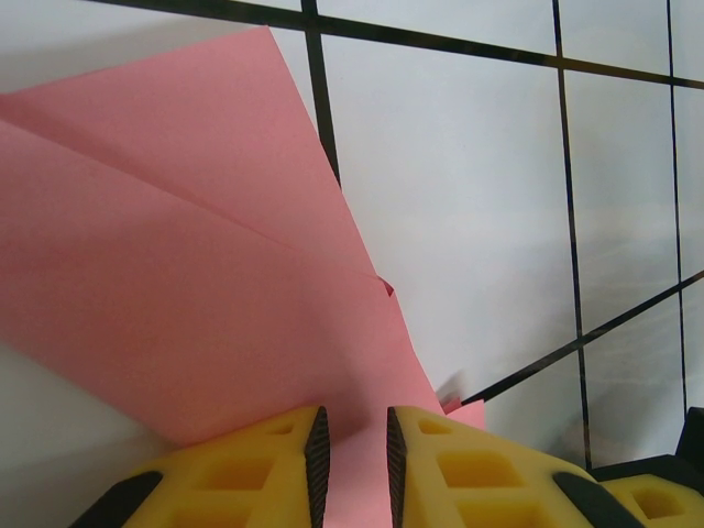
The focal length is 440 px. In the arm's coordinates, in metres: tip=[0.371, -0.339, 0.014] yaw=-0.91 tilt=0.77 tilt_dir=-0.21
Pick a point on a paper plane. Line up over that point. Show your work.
Paper plane: pixel (198, 275)
Where the gripper would land: (344, 419)
Gap right in the picture ≈ -0.033 m
Gap up in the picture ≈ 0.032 m
Picture right, in the arm's axes = (cos(yaw), sin(yaw)) = (cos(-0.91), sin(-0.91)) = (0.614, -0.790)
Picture up, in the arm's axes = (-sin(yaw), cos(yaw)) = (0.790, 0.614)
Move = gap right × picture right + gap up × picture up = -0.033 × (0.614, -0.790) + 0.032 × (0.790, 0.614) = (0.005, 0.046) m
Goal = tip + move = (0.371, -0.339) + (0.005, 0.046) = (0.376, -0.293) m
Length of the move = √(0.005² + 0.046²) = 0.046 m
Lined up before the move (within 0.02 m)? 0.046 ≥ 0.02, so no
